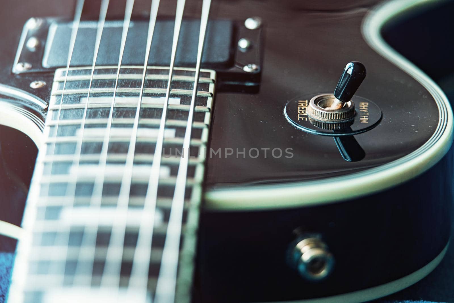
Question: Please work out how wide the black switch tip is. Answer in centimeters. Use a full sentence.
Answer: The real-world width of the black switch tip is close to 0.7 centimetres.

Question: what is distance between the fret wire seen at (x=129, y=105) and the black switch tip seen at (x=350, y=81)
Answer in centimeters. Use a full sentence.
Answer: The fret wire seen at (x=129, y=105) and the black switch tip seen at (x=350, y=81) are 7.7 centimetres apart.

Question: What's the depth to the fret wire seen at (x=129, y=105), in centimeters? Use a full sentence.
Answer: Seen from the camera, the fret wire seen at (x=129, y=105) lies at a depth of 24.0 centimetres.

Question: What's the overall length of the black switch tip, in centimeters? Use a full sentence.
Answer: Along its longest axis, the black switch tip measures 1.5 centimetres.

Question: Please tell me how long the fret wire seen at (x=129, y=105) is. Answer in centimeters. Use a full sentence.
Answer: Lengthwise, the fret wire seen at (x=129, y=105) comes in at around 5.6 centimetres.

